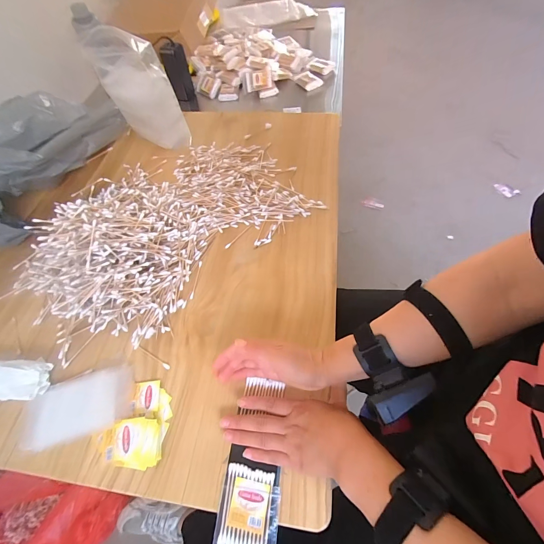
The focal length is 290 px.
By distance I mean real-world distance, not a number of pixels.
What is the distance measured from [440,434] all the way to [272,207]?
420 mm

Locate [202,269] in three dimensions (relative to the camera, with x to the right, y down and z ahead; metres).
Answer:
(-0.116, -0.004, 0.492)

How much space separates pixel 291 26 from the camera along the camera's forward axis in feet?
4.020

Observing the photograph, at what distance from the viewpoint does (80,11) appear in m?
0.761

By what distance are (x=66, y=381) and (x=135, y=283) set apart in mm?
160

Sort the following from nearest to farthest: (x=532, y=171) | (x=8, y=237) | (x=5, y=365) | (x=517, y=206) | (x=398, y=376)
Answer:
(x=398, y=376) → (x=5, y=365) → (x=8, y=237) → (x=517, y=206) → (x=532, y=171)

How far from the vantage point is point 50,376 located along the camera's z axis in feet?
1.335

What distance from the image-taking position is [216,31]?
1.171 metres

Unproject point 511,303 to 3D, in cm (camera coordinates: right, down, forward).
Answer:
(20.8, 2.8, 25.8)

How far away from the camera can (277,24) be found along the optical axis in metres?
1.209

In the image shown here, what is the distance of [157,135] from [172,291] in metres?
0.421

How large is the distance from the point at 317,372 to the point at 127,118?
2.243 ft

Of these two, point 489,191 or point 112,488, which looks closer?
point 112,488

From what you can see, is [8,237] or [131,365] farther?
[8,237]

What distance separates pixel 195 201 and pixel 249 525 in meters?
0.492

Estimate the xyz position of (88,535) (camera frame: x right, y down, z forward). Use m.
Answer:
(-0.459, 0.657, 0.720)

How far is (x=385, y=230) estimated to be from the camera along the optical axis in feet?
4.058

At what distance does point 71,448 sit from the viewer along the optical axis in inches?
14.22

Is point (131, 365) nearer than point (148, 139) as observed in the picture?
Yes

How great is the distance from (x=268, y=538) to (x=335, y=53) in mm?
1443

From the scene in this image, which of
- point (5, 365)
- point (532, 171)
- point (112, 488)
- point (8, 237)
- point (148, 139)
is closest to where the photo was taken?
point (112, 488)

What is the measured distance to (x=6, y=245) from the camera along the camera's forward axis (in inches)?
20.56

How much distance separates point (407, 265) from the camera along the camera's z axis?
1070mm
